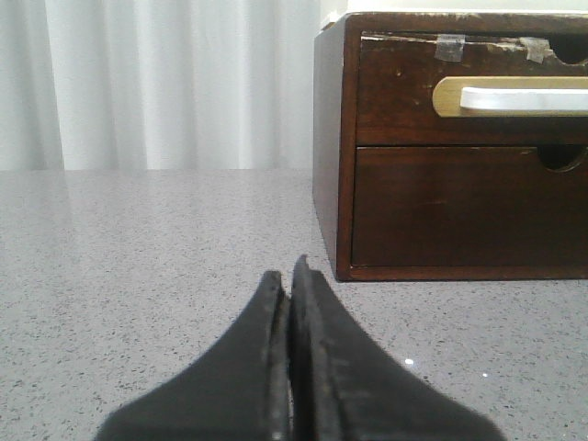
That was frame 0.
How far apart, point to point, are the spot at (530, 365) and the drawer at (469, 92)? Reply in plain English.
Roughly 7.2 inches.
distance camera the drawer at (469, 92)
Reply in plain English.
12.5 inches, roughly.
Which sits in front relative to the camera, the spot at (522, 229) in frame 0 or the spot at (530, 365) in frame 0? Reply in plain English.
It's the spot at (530, 365) in frame 0.
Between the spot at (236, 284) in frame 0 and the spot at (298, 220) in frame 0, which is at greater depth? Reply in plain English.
That's the spot at (298, 220) in frame 0.
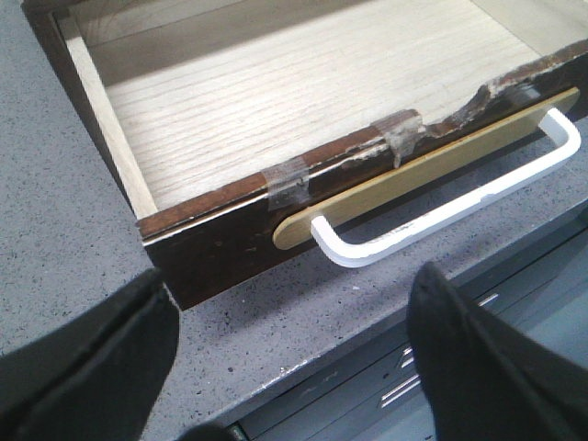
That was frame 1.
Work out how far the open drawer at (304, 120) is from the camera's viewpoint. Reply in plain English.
12.1 inches or so.
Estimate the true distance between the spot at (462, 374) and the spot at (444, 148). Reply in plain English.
It comes to 6.3 inches.
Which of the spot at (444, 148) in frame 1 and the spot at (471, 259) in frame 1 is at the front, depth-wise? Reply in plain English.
The spot at (444, 148) in frame 1 is the nearer one.
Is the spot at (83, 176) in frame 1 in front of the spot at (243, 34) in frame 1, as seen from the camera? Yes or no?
No.
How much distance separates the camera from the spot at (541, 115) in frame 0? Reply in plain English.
I'd estimate 13.3 inches.
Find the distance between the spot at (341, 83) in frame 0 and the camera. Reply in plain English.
Depth: 13.3 inches.
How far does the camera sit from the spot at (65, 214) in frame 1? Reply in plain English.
Roughly 16.1 inches.
